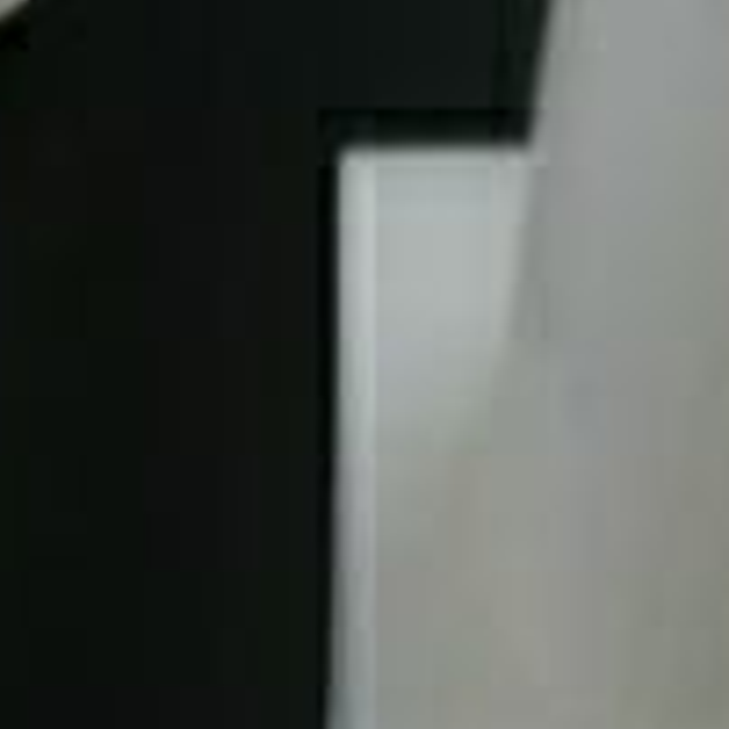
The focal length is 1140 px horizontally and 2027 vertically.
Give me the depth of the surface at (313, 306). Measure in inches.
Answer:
The camera sees the surface at (313, 306) at a depth of 6.0 in.
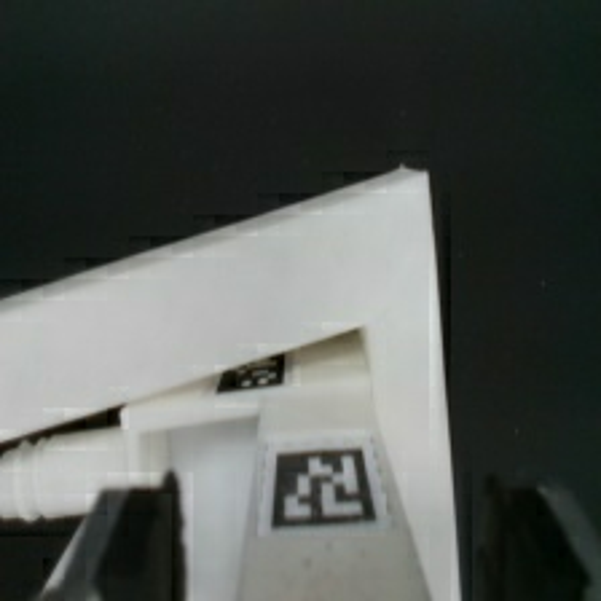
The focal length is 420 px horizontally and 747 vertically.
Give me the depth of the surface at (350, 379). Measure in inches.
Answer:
The camera sees the surface at (350, 379) at a depth of 4.8 in.
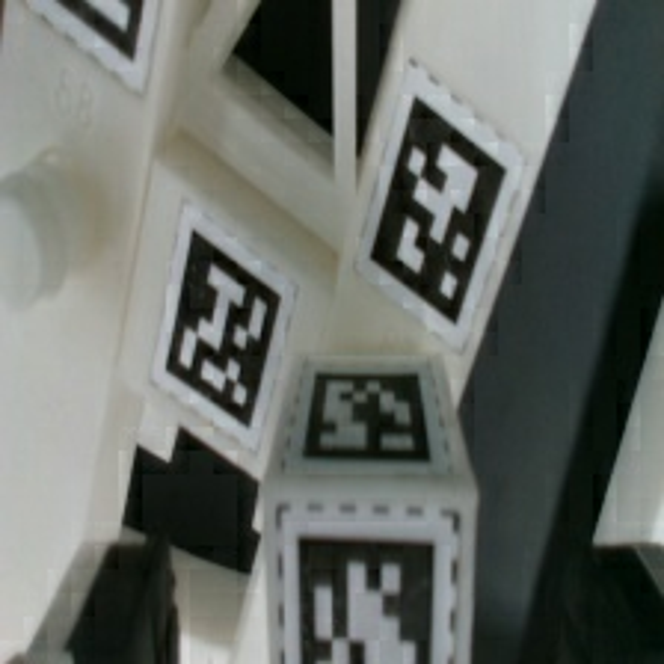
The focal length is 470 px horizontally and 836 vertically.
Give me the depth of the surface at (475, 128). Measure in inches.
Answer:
The camera sees the surface at (475, 128) at a depth of 4.3 in.
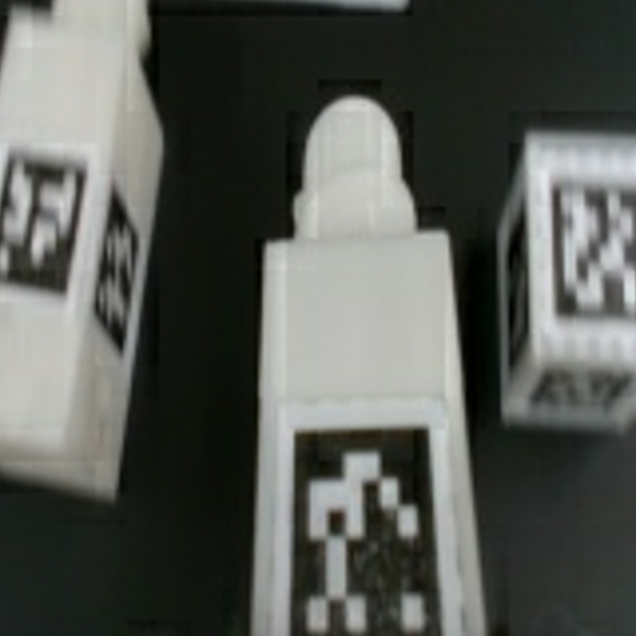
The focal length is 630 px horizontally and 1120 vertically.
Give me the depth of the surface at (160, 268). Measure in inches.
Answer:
The camera sees the surface at (160, 268) at a depth of 6.8 in.
